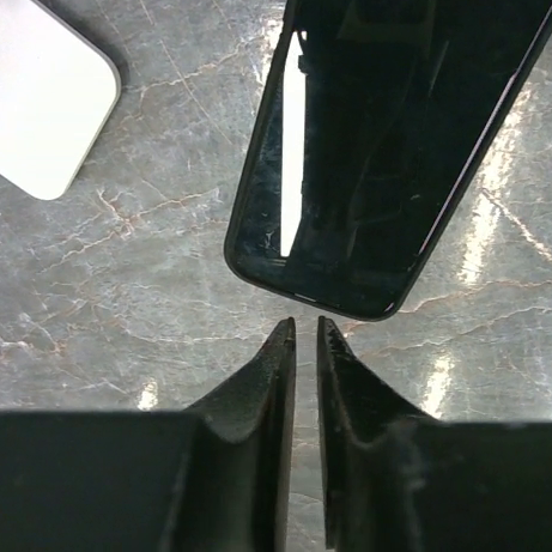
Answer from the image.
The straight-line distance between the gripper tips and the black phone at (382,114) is 0.073 m.
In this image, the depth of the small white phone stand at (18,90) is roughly 0.162 m.
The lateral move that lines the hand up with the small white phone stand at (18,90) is 0.100 m left.
